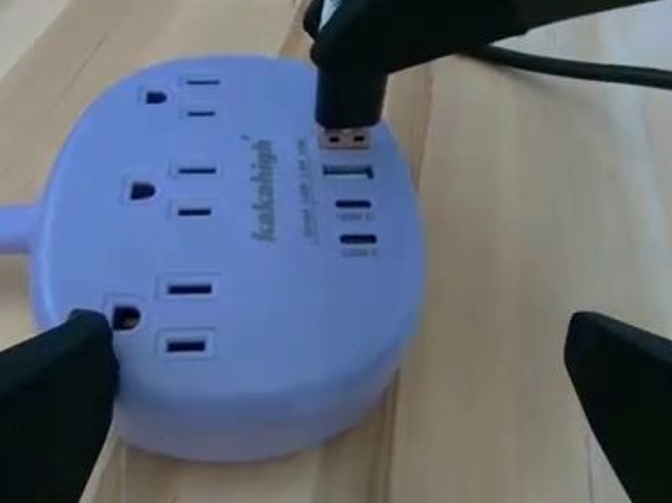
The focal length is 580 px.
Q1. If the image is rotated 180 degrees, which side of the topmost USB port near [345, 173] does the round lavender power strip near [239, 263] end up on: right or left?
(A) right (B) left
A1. A

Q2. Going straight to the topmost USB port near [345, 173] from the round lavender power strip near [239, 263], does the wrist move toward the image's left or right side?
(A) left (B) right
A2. B

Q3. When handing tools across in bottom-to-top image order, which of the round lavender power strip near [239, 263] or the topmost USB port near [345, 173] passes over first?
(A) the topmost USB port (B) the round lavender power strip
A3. B

